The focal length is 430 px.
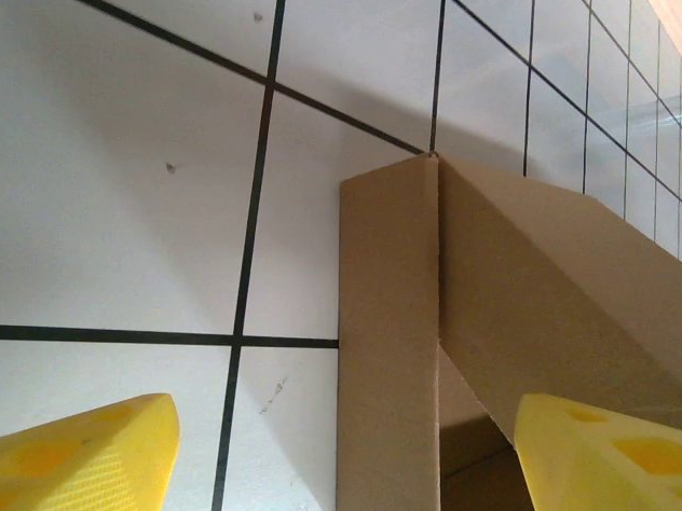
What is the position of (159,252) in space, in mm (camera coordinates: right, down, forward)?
(-60, -1, 139)

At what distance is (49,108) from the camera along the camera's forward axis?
12.1 centimetres

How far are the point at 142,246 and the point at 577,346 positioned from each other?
0.431 feet

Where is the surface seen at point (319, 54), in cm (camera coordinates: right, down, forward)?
(-0.9, -8.7, 18.4)

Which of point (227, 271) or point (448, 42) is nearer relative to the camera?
point (227, 271)

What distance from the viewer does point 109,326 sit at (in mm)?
129

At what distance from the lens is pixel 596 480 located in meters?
0.066

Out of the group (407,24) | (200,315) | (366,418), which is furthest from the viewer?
(407,24)

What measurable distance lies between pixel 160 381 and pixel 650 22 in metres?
0.623

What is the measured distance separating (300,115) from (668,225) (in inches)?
21.27

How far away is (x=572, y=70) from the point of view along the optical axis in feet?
1.152

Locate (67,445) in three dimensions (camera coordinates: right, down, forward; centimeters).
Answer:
(-4.6, 3.2, 7.0)

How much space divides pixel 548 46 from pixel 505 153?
0.377 feet

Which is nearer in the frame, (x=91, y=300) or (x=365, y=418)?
(x=91, y=300)

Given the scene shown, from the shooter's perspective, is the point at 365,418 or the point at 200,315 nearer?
the point at 200,315

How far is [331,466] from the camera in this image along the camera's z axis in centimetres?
18.2

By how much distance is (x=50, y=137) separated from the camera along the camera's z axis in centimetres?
12.1

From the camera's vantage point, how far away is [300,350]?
173 millimetres

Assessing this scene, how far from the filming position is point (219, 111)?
154mm

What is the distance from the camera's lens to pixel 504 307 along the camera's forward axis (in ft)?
0.437

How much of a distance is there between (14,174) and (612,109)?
47.0cm

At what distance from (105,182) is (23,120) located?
0.083 feet

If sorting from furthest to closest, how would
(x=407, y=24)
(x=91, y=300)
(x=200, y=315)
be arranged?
(x=407, y=24), (x=200, y=315), (x=91, y=300)
